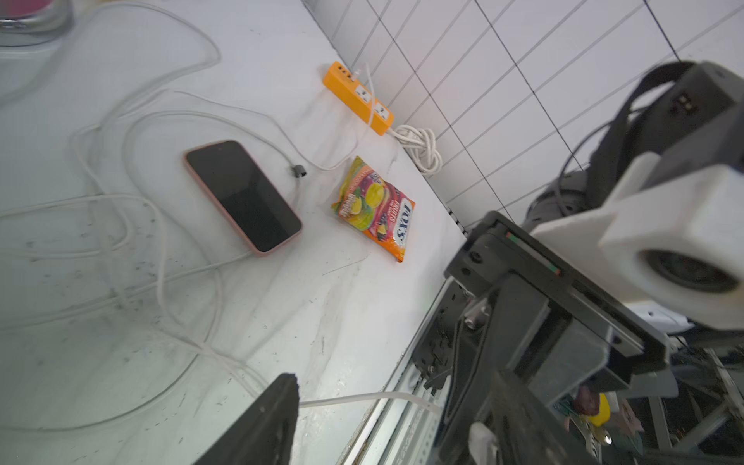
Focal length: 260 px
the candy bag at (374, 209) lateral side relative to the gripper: Left
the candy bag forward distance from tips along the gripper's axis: 13.6 inches
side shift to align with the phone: Left 6.9 inches
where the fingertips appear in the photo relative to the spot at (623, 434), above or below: Above
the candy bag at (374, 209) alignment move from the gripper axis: Left 0.5 inches and down 3.1 inches
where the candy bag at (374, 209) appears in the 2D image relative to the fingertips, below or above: Above
